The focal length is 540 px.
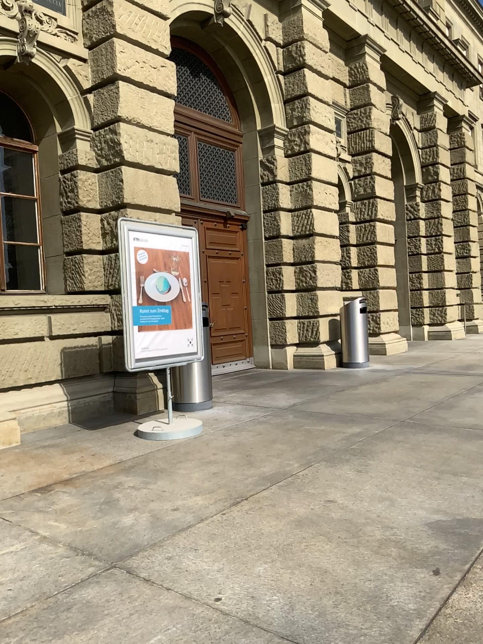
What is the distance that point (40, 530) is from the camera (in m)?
2.92

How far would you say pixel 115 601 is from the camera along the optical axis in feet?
7.32

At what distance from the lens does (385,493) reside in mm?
3215

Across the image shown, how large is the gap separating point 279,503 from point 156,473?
43.9 inches

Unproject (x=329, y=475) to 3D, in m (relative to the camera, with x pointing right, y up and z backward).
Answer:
(0.60, -1.08, -3.62)

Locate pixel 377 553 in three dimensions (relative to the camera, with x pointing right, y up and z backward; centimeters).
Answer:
(64, -111, -249)

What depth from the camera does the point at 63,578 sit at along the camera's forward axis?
2.43 metres

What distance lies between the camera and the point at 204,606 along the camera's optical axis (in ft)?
7.06

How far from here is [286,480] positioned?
360cm

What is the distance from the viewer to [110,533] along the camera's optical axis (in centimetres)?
288

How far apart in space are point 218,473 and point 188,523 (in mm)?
888

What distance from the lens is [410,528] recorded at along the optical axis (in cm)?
272

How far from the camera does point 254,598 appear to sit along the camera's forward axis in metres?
2.19

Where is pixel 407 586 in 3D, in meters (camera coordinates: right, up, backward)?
(0.69, -1.11, -2.21)
